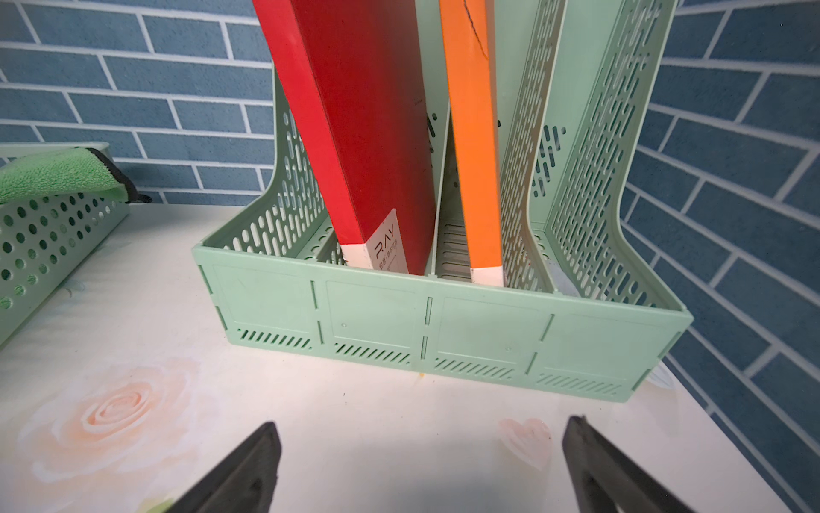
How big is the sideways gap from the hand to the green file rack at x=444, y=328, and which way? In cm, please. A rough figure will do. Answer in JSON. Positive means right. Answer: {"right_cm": 2}
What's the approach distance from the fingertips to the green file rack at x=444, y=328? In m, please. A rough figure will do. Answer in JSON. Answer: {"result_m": 0.10}
